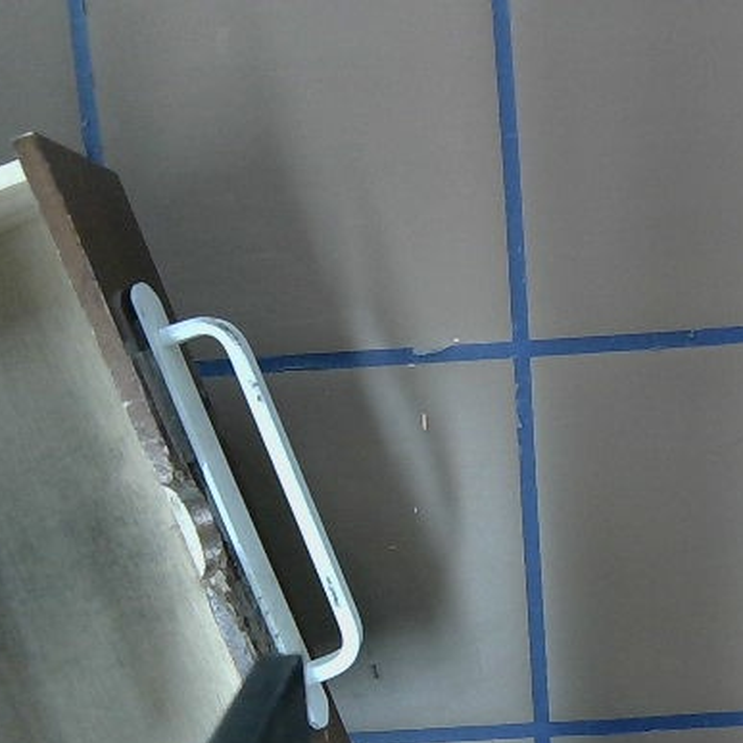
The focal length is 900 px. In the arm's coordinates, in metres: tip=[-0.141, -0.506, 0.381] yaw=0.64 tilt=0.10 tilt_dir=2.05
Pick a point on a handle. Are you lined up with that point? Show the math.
Handle: pixel (166, 336)
Spot straight below the gripper: (531, 453)
Gap right in the image: about -0.150 m
Gap up in the image: about 0.066 m
Image right, in the arm's axes = (cos(yaw), sin(yaw)) = (cos(0.64), sin(0.64)) = (0.802, 0.597)
Image up, in the arm's axes = (-sin(yaw), cos(yaw)) = (-0.597, 0.802)
Move = gap right * image right + gap up * image up = -0.150 * (0.802, 0.597) + 0.066 * (-0.597, 0.802) = (-0.160, -0.037) m
Target = tip + move = (-0.141, -0.506) + (-0.160, -0.037) = (-0.301, -0.543) m
Length of the move = sqrt((-0.160)^2 + (-0.037)^2) = 0.164 m
Lined up (within 0.02 m)? 0.164 >= 0.02, so no
